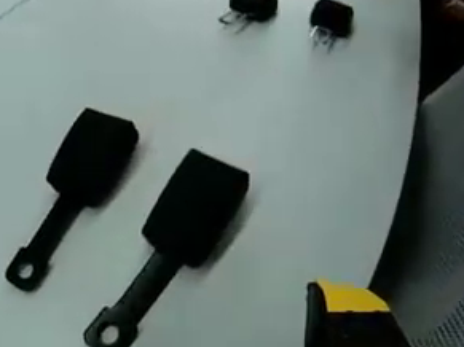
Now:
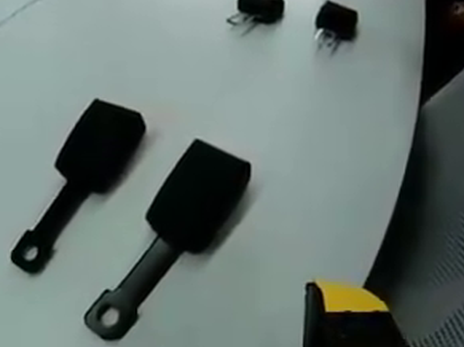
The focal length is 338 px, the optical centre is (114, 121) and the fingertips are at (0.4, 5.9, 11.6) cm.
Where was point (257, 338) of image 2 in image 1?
out of view
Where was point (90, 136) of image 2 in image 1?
[81, 147]
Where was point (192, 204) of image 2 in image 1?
[190, 217]
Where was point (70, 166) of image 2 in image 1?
[62, 179]
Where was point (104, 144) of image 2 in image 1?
[96, 155]
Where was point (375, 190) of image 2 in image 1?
[374, 191]
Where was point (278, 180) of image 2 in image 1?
[276, 182]
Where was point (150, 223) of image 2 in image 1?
[147, 238]
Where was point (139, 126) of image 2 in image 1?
[132, 135]
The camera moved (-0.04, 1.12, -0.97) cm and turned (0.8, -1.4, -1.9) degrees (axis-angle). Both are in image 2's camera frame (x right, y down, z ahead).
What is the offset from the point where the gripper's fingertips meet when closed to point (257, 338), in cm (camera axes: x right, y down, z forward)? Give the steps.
Match in image 1: out of view, so can't triangulate
Estimated depth ~ 17.0 cm
Right of the camera ~ 9.2 cm
Down from the camera ~ 13.9 cm
Offset = (right, down, depth) - fingertips = (9.2, 13.9, 17.0) - (0.4, 5.9, 11.6) = (8.8, 8.0, 5.4) cm
Between the fingers? no
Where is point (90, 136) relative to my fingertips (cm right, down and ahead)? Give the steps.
Match in image 1: (81, 147)
Lens distortion: small
With the camera's turn undone = (81, 147) rotated by (-0.8, 1.4, 1.9) degrees = (88, 151)
Shift in y = 151 - 136 = 15 px
Pixels from centre = 151 - 121 = 30 px
Depth = (focal length * move down - pixels from centre * move ahead) / shift = (338 * 1.12 - 30 * (-0.97)) / 15 = (378.56 - (-29.1)) / 15 = 407.66 / 15 = 27.2 cm
Right of the camera = (x - centre x) * depth / focal length = (90 - 114) * 27.2 / 338 = -1.9 cm
Down from the camera = (y - centre y) * depth / focal length = (136 - 121) * 27.2 / 338 = 1.2 cm
Offset = (right, down, depth) - fingertips = (-1.9, 1.2, 27.2) - (0.4, 5.9, 11.6) = (-2.3, -4.7, 15.6) cm
Between the fingers? no
